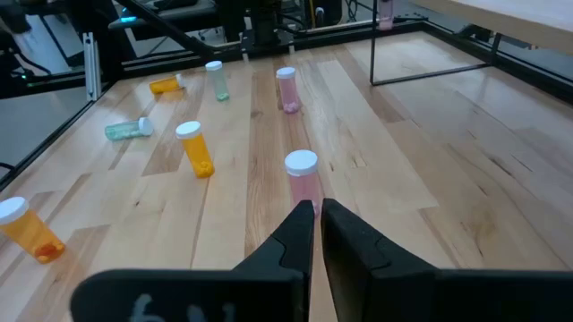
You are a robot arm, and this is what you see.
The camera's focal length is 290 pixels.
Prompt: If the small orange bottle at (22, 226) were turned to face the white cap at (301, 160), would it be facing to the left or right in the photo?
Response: right

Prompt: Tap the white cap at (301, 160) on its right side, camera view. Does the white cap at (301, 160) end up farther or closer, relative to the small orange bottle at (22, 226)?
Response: closer

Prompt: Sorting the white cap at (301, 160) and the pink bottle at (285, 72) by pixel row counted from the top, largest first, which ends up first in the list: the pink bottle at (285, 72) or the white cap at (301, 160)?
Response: the white cap

